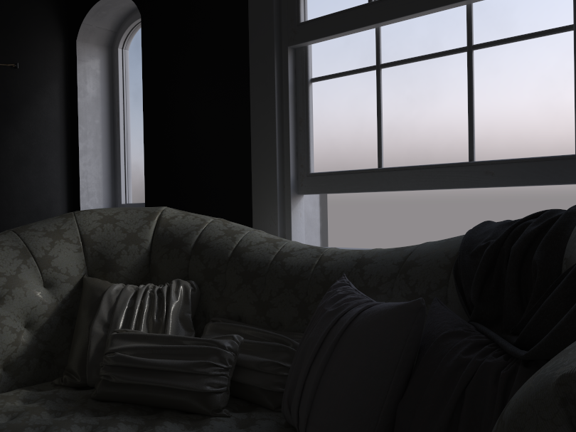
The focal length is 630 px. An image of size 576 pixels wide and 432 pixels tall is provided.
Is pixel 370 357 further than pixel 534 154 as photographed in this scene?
No

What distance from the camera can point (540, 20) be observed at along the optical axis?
235 centimetres

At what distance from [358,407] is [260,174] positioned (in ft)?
5.69

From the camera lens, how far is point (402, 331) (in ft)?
5.28

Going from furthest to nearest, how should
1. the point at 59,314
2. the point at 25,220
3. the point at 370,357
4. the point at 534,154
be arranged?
the point at 25,220 > the point at 59,314 > the point at 534,154 > the point at 370,357

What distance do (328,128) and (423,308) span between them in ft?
5.13

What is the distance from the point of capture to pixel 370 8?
9.01 feet

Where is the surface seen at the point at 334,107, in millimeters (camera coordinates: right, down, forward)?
(219, -510, 2992)

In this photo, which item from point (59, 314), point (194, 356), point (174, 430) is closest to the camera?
point (174, 430)

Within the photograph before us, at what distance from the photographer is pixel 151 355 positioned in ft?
7.03

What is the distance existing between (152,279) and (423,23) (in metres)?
1.59

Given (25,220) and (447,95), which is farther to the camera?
(25,220)

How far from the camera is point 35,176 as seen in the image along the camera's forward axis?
4.47 meters

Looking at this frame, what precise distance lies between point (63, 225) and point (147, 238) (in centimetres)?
37

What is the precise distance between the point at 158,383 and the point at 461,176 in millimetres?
1410

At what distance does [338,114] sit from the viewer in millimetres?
2976

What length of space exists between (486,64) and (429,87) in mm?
249

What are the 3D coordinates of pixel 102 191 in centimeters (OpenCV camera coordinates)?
(-142, -19, 478)

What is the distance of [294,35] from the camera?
9.99ft

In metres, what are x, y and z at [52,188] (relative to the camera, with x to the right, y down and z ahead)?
(-1.74, -0.20, 4.57)

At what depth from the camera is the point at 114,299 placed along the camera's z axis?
98.1 inches

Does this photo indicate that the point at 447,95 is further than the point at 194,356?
Yes

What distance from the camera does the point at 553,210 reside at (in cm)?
179
